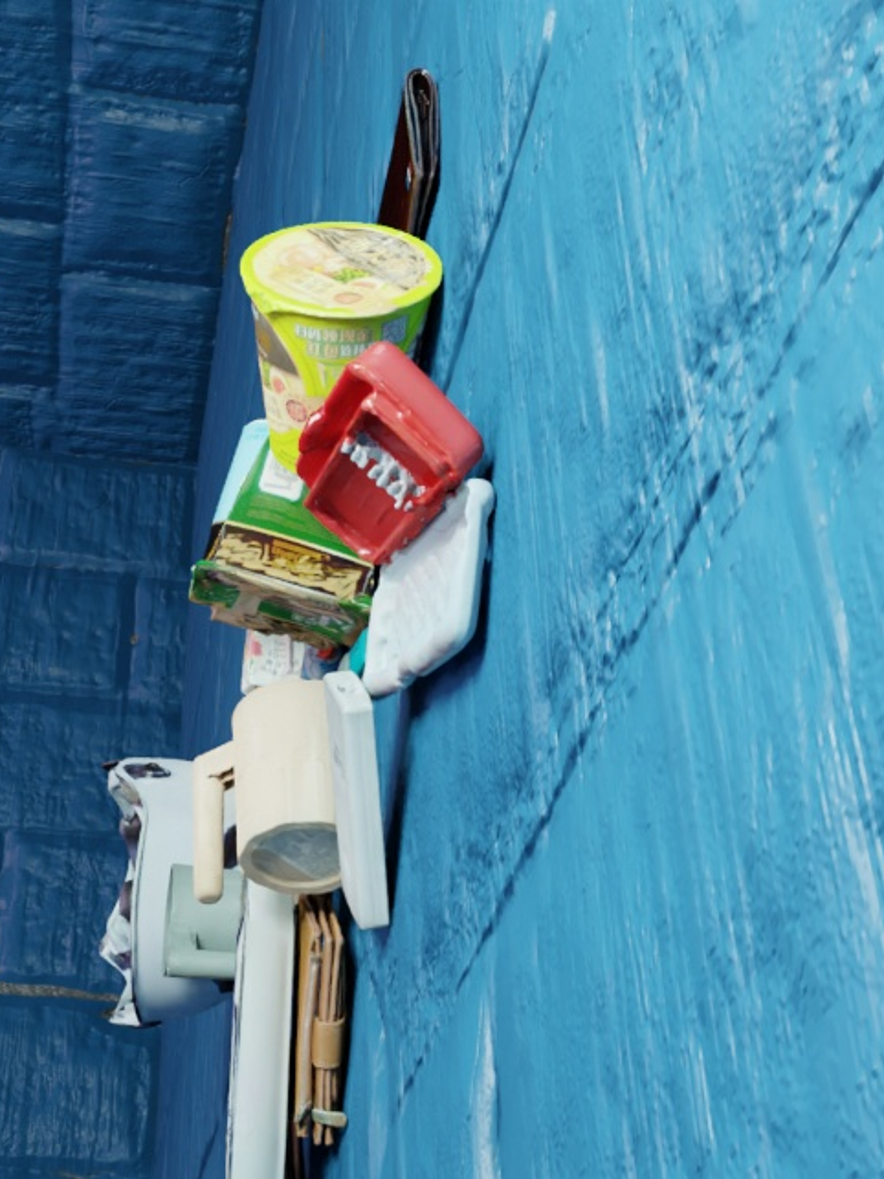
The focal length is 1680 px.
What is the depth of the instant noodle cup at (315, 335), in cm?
96.8
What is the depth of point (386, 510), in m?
0.798
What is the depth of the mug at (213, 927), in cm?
123.5
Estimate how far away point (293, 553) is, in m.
1.034
